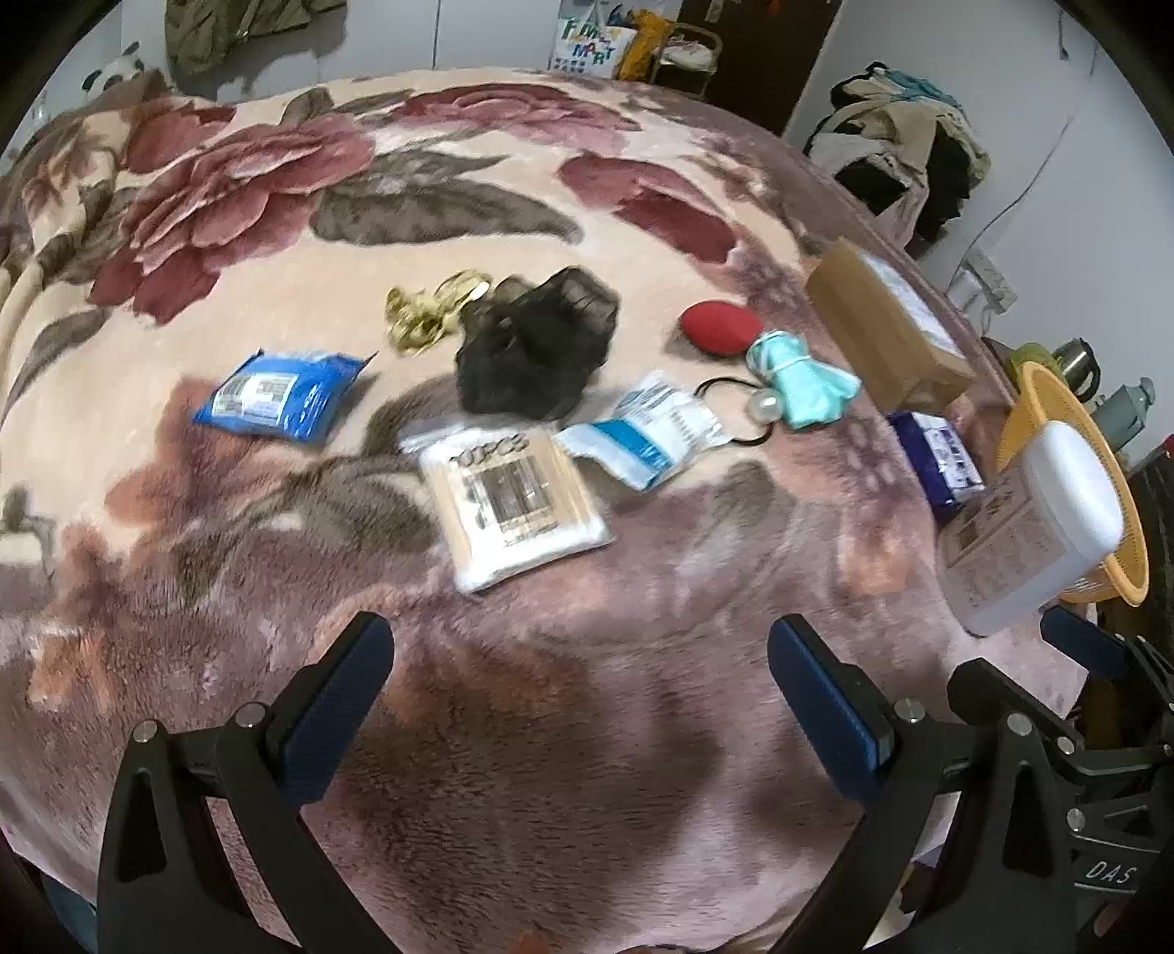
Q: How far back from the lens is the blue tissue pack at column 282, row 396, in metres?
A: It's about 0.196 metres away.
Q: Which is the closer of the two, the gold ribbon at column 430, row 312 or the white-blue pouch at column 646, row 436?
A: Going with the white-blue pouch.
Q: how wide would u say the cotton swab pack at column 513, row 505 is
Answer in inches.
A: Looks like 2.7 inches.
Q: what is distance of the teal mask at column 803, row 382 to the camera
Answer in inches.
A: Approximately 10.5 inches.
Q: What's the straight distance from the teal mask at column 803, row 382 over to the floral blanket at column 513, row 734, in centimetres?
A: My estimate is 26.5 centimetres.
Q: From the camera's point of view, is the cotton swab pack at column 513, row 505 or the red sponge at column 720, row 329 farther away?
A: That would be the red sponge.
